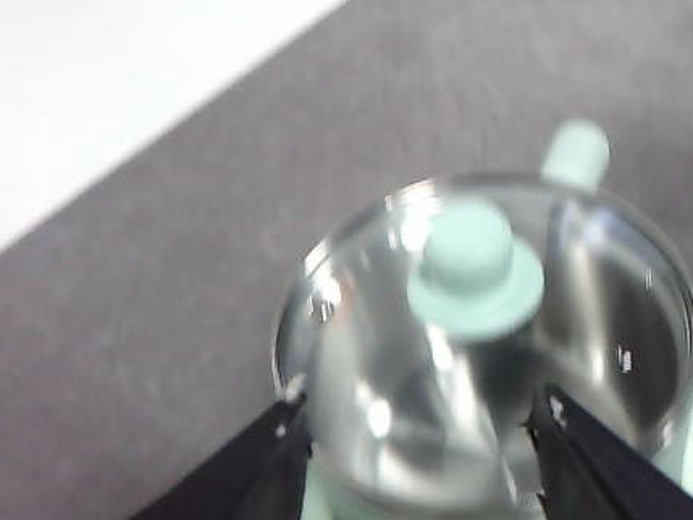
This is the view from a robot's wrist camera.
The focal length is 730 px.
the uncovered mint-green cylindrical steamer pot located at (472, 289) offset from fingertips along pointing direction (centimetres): 12
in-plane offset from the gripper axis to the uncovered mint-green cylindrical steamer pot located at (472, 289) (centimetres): right by 2, then down by 3
